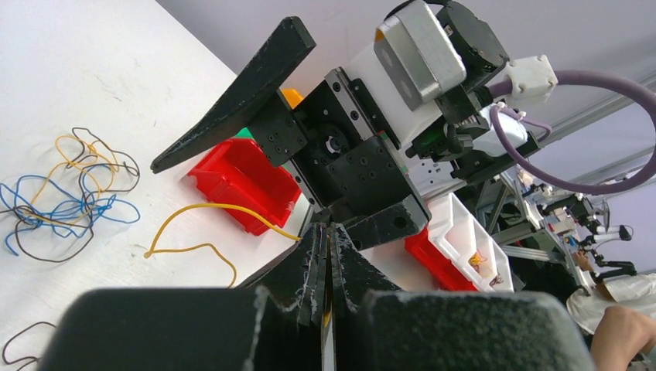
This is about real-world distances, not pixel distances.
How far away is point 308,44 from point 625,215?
3.438 meters

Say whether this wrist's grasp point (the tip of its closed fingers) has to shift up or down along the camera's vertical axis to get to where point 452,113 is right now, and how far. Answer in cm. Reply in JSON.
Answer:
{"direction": "up", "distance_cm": 5.6}

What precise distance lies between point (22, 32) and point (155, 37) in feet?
0.738

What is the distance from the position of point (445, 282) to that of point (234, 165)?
720 millimetres

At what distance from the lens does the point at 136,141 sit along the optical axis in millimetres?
554

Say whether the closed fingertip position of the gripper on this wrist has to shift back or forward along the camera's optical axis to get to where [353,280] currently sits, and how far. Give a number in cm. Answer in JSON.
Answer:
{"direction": "back", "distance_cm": 6.8}

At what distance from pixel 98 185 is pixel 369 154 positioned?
0.454m

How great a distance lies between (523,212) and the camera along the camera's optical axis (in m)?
2.357

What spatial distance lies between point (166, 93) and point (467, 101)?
63.0 cm

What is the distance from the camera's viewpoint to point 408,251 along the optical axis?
992 mm

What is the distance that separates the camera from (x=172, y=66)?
2.250 ft

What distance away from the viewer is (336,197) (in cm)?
25.2

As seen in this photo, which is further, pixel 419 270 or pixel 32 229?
pixel 419 270

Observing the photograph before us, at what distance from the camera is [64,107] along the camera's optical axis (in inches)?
19.53

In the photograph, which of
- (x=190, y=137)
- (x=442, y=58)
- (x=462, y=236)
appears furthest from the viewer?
(x=462, y=236)

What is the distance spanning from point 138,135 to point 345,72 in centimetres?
48.7

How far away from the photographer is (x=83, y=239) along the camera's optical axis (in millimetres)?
437

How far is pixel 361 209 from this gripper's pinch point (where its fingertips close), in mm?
83

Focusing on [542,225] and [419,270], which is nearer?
[419,270]

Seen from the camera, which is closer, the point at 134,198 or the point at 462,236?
the point at 134,198

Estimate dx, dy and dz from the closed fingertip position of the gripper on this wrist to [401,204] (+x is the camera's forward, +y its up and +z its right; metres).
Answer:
(0.044, 0.009, 0.041)

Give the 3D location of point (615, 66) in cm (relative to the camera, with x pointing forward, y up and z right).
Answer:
(68.3, 25.3, 58.3)

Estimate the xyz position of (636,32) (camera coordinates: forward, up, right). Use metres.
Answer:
(0.638, 0.301, 0.583)

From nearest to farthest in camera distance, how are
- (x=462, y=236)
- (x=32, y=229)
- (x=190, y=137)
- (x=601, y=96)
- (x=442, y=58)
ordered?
(x=442, y=58) < (x=190, y=137) < (x=32, y=229) < (x=601, y=96) < (x=462, y=236)

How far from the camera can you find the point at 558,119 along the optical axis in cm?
78.3

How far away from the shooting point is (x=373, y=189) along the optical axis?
21.7 cm

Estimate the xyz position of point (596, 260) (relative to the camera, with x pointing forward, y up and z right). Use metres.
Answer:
(2.702, -0.588, 2.155)
